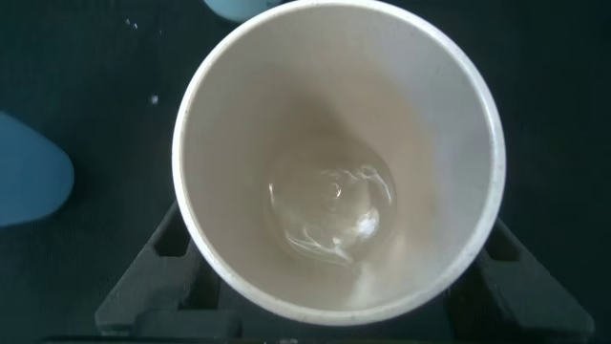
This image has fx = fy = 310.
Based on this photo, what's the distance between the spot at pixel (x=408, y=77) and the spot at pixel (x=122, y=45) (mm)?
approx. 232mm

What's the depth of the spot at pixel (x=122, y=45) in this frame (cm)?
approx. 23.5cm

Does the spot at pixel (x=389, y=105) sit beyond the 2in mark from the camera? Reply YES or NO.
YES

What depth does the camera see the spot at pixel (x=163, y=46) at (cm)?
approx. 23.2cm

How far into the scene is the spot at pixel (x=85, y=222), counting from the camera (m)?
approx. 0.206m

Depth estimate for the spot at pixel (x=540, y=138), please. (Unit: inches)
approx. 7.9in

